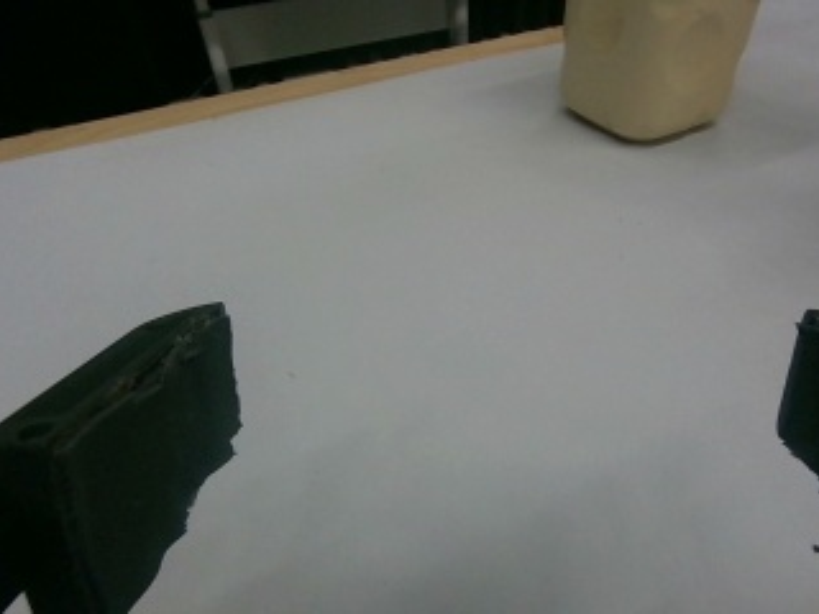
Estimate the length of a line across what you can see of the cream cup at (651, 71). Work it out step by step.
Actual span ~ 9.7 cm
Edge pixels: (561, 71), (735, 71)
Span in pixels = 735 - 561 = 174 px
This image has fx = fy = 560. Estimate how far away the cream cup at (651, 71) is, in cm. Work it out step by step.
Depth = focal length * actual span / span in pixels = 560 * 9.7 / 174 = 31.2 cm
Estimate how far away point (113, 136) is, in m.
0.39
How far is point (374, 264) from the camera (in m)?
0.24
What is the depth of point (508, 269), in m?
0.24
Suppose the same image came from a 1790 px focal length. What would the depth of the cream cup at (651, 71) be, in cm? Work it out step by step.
Depth = focal length * actual span / span in pixels = 1790 * 9.7 / 174 = 99.8 cm
